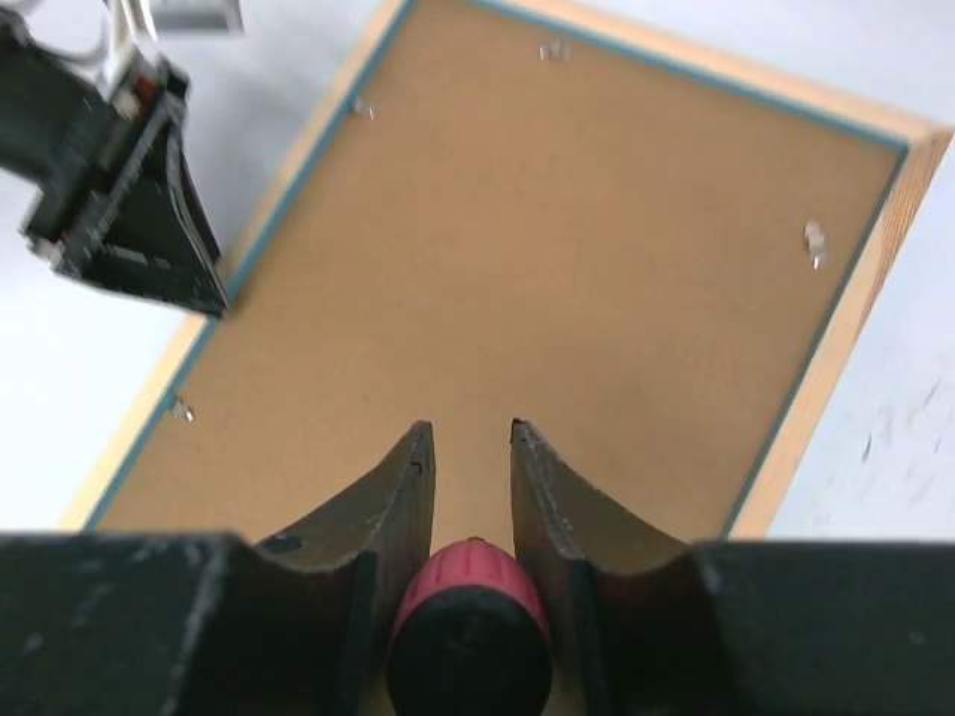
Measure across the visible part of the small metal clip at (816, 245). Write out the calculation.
Real size ≈ 2.6 cm
Endpoints: (812, 221), (821, 268)
Apparent size = sqrt((821 - 812)^2 + (268 - 221)^2) = 48 px
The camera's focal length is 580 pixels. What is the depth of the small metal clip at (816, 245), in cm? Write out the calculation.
Distance = focal length * real size / apparent size = 580 * 2.6 / 48 = 31.4 cm
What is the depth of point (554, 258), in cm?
32.8
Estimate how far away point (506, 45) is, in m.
0.366
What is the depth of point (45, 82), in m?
0.251
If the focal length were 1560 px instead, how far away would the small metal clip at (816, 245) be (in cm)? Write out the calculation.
Distance = focal length * real size / apparent size = 1560 * 2.6 / 48 = 84.5 cm
